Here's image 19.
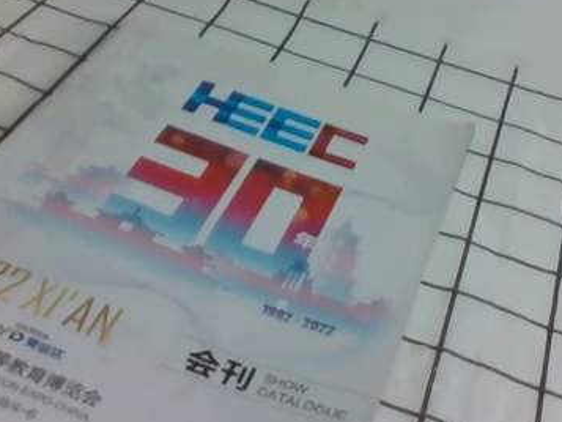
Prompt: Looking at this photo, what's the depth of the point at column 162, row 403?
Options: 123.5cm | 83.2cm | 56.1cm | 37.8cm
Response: 37.8cm

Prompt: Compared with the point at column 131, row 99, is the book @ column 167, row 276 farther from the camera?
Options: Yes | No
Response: No

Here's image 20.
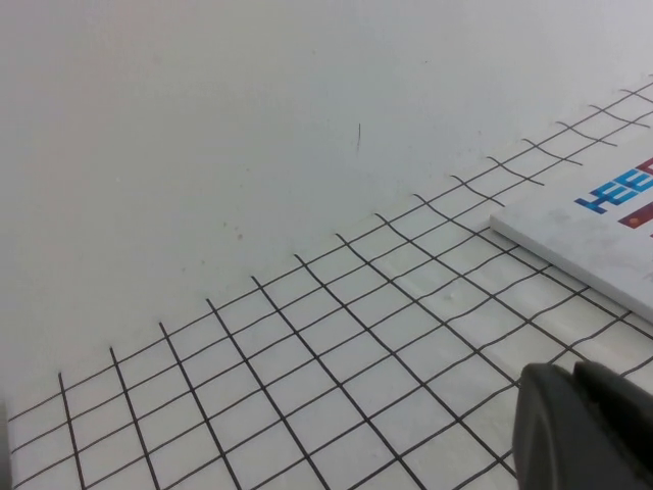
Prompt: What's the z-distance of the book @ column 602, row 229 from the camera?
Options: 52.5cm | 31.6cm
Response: 52.5cm

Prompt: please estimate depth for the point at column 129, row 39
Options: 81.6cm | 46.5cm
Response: 46.5cm

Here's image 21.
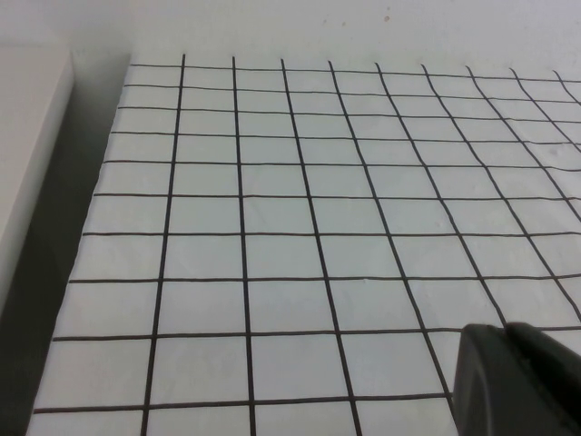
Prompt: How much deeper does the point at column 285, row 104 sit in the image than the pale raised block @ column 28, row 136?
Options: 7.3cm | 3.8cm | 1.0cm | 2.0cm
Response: 7.3cm

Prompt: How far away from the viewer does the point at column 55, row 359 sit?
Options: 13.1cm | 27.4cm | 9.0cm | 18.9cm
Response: 27.4cm

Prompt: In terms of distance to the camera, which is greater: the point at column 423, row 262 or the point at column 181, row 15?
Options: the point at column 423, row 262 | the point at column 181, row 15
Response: the point at column 181, row 15

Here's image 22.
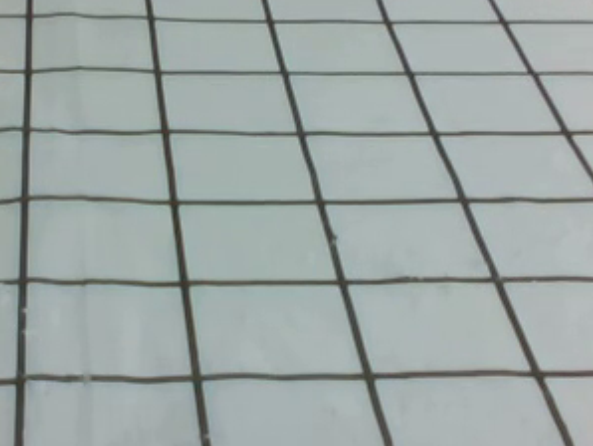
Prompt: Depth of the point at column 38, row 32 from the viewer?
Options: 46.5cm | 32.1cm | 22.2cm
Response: 46.5cm

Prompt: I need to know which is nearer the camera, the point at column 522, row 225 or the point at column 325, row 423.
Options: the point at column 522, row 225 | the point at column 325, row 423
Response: the point at column 325, row 423

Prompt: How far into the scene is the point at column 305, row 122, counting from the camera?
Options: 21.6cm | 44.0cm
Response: 44.0cm

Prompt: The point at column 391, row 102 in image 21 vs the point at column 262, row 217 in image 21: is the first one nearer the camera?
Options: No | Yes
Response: No

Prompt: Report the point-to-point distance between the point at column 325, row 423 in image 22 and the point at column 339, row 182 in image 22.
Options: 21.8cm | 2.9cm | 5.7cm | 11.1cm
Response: 11.1cm

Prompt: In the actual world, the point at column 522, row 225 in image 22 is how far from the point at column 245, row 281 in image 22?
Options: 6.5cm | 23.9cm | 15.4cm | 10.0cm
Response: 10.0cm

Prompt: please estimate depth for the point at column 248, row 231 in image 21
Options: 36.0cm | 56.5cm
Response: 36.0cm

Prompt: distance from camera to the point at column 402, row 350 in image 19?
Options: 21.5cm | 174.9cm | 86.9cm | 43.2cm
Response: 43.2cm

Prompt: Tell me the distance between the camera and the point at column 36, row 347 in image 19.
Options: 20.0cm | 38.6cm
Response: 38.6cm

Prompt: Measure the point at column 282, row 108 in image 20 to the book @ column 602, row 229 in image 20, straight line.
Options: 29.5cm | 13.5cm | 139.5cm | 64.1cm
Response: 29.5cm

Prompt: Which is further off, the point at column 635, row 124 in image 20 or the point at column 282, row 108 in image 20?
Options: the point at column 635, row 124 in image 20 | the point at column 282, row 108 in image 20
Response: the point at column 635, row 124 in image 20

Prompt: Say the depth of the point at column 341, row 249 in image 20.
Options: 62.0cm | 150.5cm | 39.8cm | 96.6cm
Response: 62.0cm

